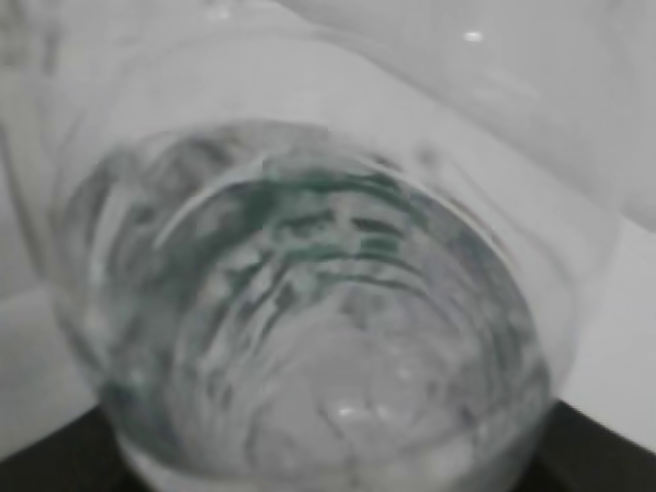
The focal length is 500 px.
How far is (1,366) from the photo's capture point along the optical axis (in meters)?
0.179

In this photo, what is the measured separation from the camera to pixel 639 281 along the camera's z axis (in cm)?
33.0

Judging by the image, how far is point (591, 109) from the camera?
0.397m

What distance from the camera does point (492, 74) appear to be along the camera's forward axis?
0.441 m

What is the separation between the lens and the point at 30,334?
19.2cm

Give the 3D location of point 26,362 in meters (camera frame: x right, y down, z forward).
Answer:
(-0.109, 0.048, 0.182)

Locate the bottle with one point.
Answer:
(308, 306)

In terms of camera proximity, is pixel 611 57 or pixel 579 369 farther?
pixel 611 57

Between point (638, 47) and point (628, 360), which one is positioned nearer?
point (628, 360)

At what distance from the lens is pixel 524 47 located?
417 millimetres

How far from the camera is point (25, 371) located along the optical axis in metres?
0.179

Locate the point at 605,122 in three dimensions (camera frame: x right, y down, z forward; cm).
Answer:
(21.3, -8.1, 39.3)

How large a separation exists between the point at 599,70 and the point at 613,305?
0.617ft

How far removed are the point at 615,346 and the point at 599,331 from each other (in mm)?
11

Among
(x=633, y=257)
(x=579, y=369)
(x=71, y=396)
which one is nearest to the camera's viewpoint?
(x=71, y=396)

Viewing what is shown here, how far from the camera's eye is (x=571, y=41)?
391 millimetres

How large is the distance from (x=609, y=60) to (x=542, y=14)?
0.064 meters
